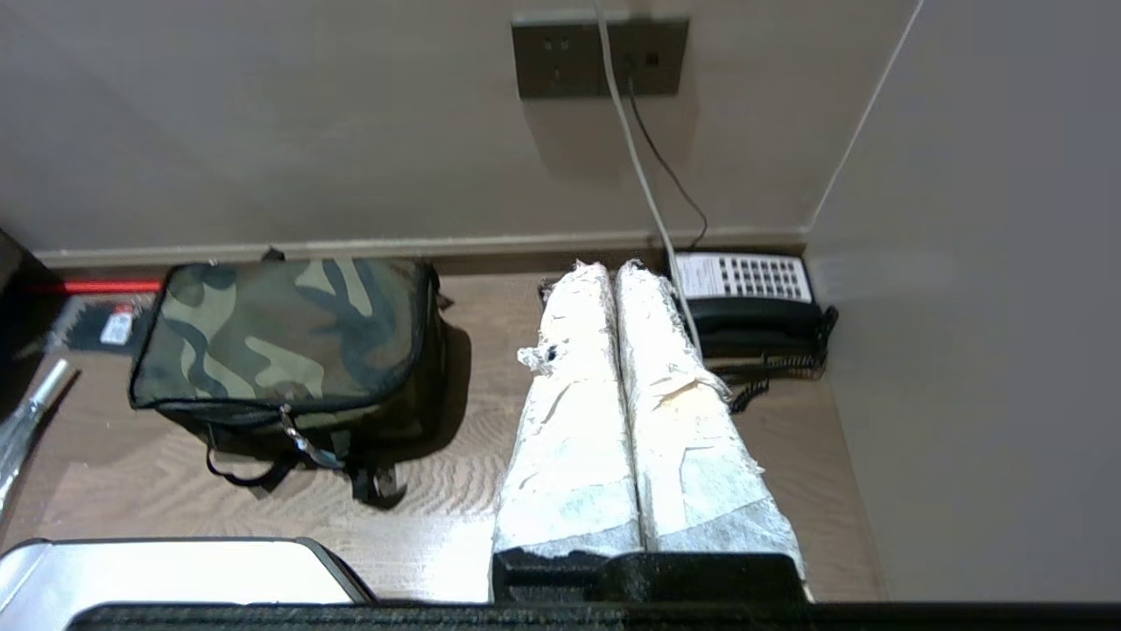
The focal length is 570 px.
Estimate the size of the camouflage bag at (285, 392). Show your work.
Real size ~ 30.0 cm
Edge pixels: (271, 489), (305, 261)
Size in pixels = sqrt((305 - 271)**2 + (489 - 261)**2) = 231 px
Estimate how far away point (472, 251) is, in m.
0.851
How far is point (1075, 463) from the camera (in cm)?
38.7
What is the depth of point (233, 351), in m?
0.634
